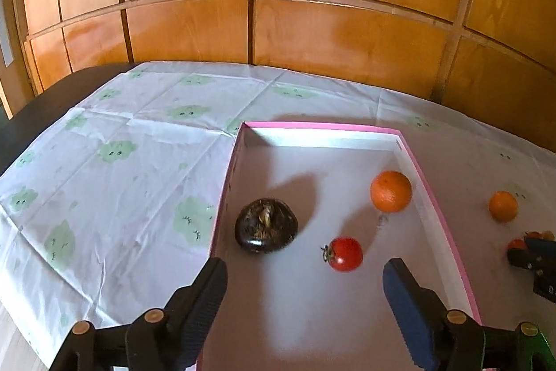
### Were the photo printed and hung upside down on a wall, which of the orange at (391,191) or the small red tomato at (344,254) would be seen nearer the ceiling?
the small red tomato

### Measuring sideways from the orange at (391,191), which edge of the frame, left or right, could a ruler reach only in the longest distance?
left

